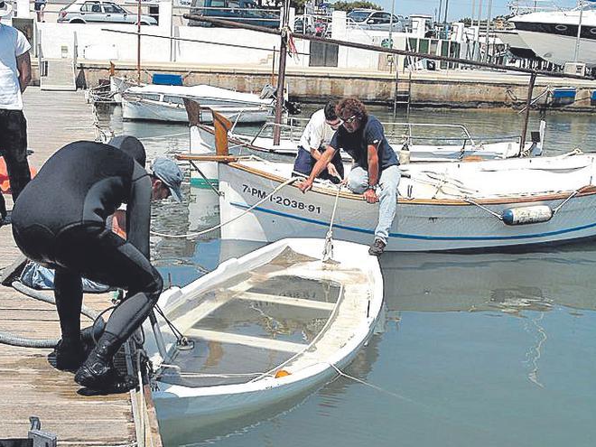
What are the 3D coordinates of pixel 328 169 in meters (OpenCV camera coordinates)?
(0.38, -0.68, 10.76)

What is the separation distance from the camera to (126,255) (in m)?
4.10

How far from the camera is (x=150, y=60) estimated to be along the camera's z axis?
30.1m

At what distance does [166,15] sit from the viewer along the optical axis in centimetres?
3050

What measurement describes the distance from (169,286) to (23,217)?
3113mm

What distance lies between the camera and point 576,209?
38.5ft

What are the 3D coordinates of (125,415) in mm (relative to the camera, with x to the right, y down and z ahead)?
(-861, 963, 4228)

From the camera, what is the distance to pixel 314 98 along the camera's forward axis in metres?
28.7

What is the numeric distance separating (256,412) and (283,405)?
287 mm

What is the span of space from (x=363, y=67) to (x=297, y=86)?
230 inches

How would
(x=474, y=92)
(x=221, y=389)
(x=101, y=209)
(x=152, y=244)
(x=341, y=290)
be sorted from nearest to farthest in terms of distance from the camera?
(x=101, y=209)
(x=221, y=389)
(x=341, y=290)
(x=152, y=244)
(x=474, y=92)

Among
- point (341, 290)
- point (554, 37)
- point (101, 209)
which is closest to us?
point (101, 209)

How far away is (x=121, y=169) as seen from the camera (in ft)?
13.6

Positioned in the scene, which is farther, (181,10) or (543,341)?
(181,10)

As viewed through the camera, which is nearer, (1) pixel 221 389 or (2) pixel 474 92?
(1) pixel 221 389

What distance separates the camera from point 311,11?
4130 centimetres

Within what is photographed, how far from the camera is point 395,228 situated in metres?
10.7

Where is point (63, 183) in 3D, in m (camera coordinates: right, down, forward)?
(-1.11, -0.19, 4.00)

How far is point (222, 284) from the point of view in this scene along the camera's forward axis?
300 inches

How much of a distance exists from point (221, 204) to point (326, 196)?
1569 millimetres

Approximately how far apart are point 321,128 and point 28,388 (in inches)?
271

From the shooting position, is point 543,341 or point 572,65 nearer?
point 543,341

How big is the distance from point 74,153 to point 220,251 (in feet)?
23.0
